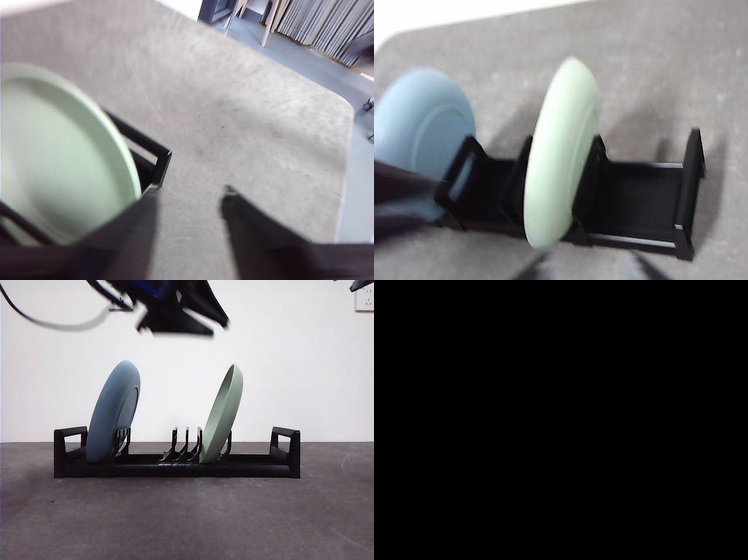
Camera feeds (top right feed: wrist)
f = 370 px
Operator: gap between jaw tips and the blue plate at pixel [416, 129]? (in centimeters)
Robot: 35.4 cm
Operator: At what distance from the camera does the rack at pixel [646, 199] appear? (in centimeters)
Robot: 44.5 cm
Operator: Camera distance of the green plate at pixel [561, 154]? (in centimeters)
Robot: 30.7 cm
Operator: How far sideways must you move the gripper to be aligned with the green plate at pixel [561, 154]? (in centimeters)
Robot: left 2.5 cm
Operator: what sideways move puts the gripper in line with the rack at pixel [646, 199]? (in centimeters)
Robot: right 6.7 cm
